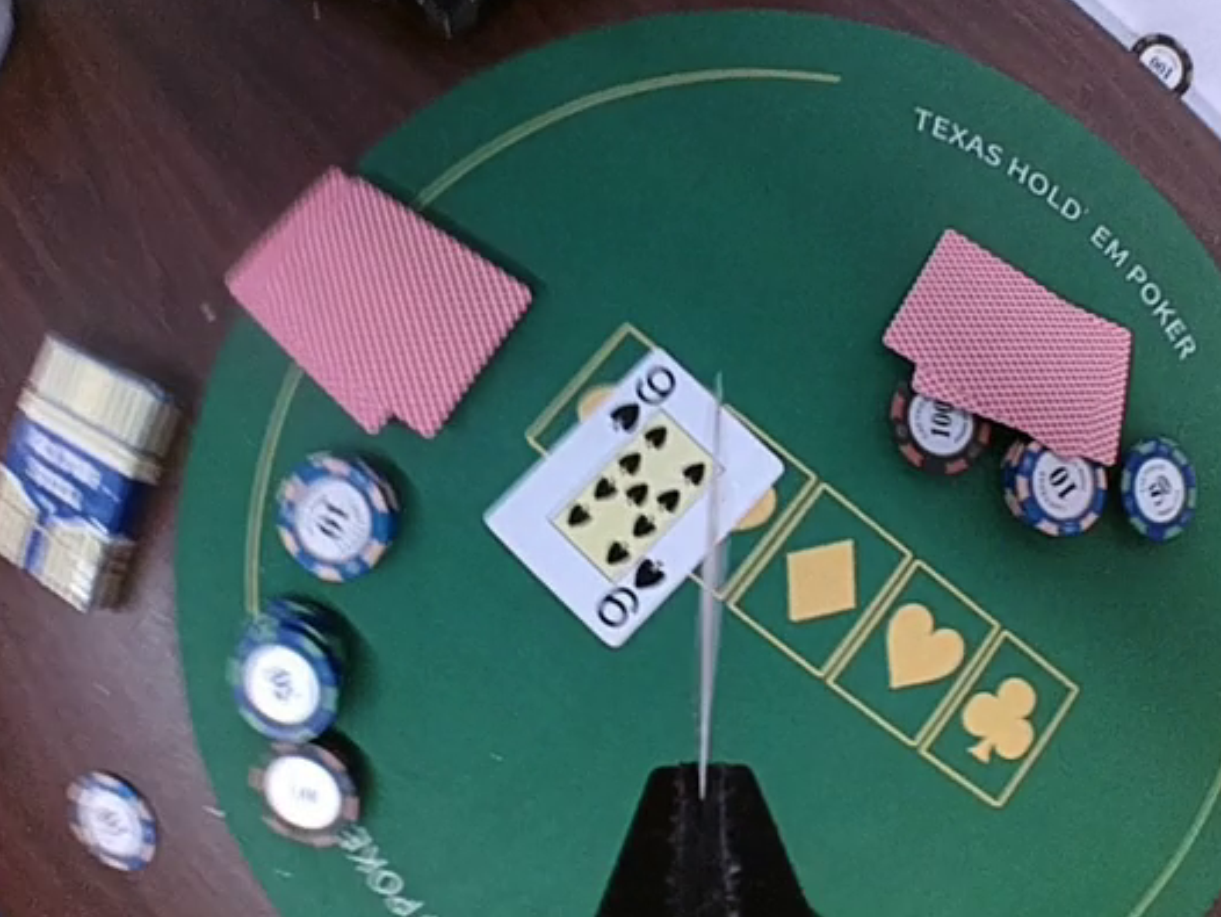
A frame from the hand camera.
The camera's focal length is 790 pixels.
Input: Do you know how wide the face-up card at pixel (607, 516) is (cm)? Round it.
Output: 9 cm
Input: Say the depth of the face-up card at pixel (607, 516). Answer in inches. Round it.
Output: 11 in
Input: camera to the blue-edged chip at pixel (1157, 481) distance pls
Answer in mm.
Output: 277 mm
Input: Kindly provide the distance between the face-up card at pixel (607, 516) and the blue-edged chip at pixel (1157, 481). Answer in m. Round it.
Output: 0.22 m
